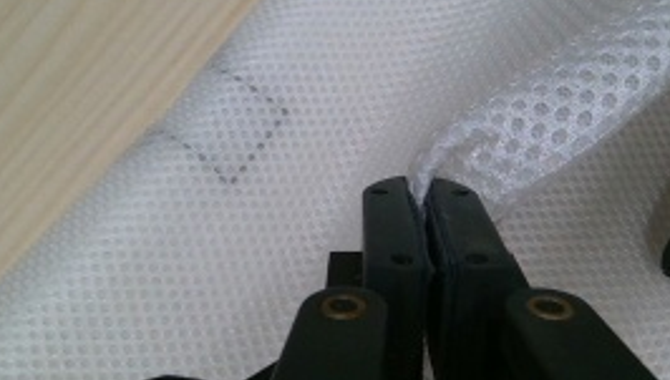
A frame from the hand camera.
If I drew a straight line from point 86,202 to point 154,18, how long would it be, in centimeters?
7.9
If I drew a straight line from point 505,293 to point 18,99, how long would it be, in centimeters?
20.7
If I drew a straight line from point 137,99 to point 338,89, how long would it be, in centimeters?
7.6
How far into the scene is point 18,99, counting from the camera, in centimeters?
21.8
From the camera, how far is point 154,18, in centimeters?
22.7
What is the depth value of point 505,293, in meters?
0.077
